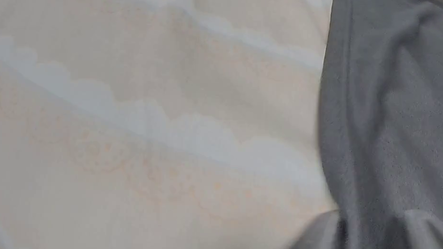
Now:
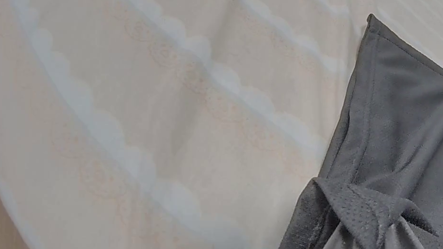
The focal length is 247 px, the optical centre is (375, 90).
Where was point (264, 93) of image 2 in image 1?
[261, 30]
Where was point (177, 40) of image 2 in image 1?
[153, 3]
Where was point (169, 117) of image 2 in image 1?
[165, 70]
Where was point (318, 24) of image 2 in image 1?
out of view
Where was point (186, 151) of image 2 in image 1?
[195, 97]
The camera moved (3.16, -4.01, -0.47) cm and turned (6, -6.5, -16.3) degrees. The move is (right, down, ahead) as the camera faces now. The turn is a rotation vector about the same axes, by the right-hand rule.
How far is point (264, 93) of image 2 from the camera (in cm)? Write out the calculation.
In image 1: (261, 30)
Lens distortion: too large to triangulate
Depth by eye ≈ 16.0 cm
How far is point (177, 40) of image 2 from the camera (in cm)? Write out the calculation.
In image 1: (153, 3)
Lens distortion: too large to triangulate
Depth by eye ≈ 13.9 cm
